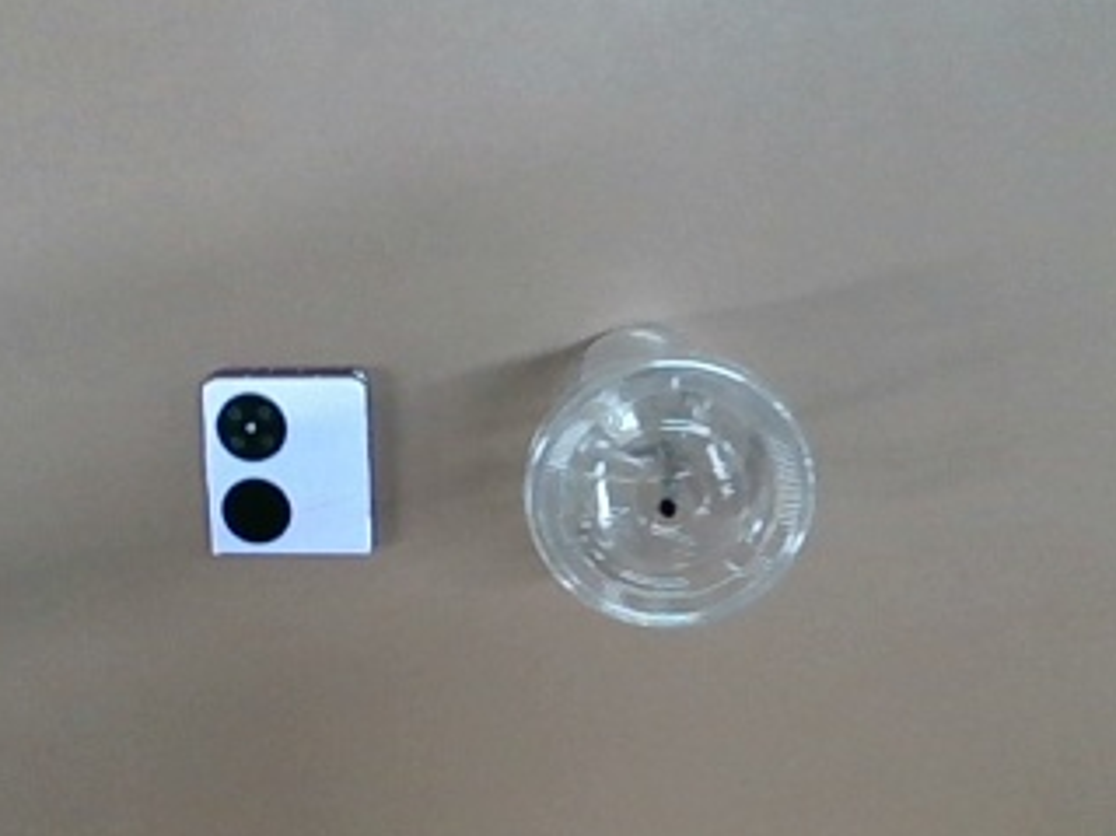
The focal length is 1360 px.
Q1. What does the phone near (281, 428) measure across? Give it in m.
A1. 0.075m

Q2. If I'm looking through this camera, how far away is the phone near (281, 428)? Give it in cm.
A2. 61.0cm

